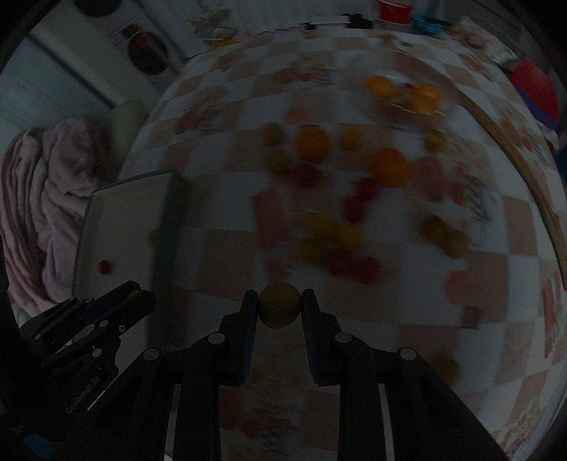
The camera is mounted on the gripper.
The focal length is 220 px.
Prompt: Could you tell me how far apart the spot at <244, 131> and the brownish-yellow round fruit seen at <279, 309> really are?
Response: Approx. 22.1 centimeters.

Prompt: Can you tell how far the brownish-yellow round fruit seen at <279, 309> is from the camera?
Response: Approx. 10.8 centimeters.

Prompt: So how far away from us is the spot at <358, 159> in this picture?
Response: Approx. 19.0 centimeters.

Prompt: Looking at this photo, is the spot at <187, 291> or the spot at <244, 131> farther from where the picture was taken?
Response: The spot at <244, 131>.

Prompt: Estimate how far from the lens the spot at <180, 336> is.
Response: Approx. 19.6 centimeters.

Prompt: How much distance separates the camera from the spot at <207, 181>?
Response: Approx. 23.7 centimeters.

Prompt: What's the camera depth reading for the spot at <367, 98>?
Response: Approx. 17.5 centimeters.

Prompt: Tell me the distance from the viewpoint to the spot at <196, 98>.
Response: Approx. 30.4 centimeters.

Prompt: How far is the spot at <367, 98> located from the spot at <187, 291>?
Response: Approx. 27.2 centimeters.

